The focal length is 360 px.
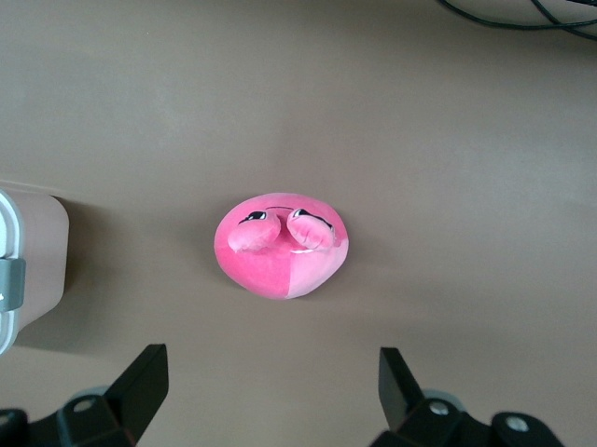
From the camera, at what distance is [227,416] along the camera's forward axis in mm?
615

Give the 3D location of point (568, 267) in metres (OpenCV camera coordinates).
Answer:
(0.432, 0.069, 0.576)

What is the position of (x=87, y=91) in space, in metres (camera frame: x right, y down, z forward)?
(-0.330, -0.206, 0.552)

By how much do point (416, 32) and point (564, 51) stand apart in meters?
0.225

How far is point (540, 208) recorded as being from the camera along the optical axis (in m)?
0.565

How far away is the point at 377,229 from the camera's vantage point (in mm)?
572

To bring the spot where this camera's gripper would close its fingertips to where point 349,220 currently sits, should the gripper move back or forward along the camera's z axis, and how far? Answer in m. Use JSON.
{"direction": "forward", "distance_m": 0.407}

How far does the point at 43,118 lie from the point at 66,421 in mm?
610

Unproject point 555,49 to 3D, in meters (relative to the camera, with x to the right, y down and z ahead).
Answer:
(0.382, -0.263, 0.537)

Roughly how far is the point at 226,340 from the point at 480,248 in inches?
17.34

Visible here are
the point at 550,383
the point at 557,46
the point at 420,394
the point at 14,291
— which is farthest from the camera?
the point at 550,383

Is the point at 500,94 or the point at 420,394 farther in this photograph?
the point at 500,94

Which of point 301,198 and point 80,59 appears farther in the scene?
point 80,59

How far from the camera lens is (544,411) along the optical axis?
1.985 feet

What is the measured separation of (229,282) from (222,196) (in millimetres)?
139

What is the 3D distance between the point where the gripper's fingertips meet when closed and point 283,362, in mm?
470

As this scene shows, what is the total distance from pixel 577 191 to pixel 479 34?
0.287 meters

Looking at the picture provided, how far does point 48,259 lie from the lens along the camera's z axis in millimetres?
514

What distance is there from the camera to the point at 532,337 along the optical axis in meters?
0.591

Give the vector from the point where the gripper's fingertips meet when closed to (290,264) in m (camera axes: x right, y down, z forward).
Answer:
(-0.001, -0.012, 0.266)

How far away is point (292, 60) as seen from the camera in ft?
1.779

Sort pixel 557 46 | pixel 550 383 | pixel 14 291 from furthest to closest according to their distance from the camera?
pixel 550 383
pixel 557 46
pixel 14 291

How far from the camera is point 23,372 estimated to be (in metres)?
0.609

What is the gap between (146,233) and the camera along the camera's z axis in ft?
1.897

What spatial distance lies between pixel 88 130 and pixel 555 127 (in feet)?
2.377

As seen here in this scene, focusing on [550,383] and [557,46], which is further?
[550,383]

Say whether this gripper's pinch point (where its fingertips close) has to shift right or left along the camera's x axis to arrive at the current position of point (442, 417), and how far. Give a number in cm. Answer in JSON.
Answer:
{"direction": "right", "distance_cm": 5.0}
